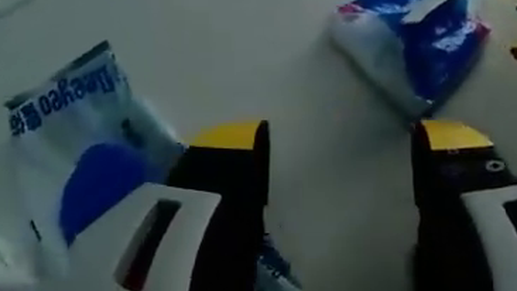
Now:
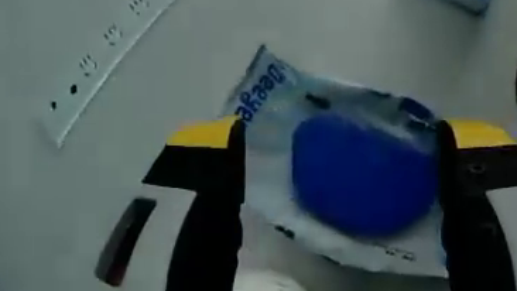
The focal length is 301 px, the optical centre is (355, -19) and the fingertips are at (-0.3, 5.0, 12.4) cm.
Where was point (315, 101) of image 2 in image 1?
[129, 133]
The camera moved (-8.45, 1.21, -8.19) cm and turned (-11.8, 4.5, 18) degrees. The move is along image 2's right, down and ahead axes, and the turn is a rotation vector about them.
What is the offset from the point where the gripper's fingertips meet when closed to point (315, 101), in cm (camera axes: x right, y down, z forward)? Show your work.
In image 1: (129, 133)
Lens distortion: too large to triangulate
Depth ≈ 21.4 cm
Right of the camera ≈ -3.1 cm
Down from the camera ≈ 9.1 cm
From the fingertips = (right, down, depth) - fingertips = (-3.1, 9.1, 21.4) - (-0.3, 5.0, 12.4) = (-2.8, 4.1, 9.0) cm
Between the fingers? no
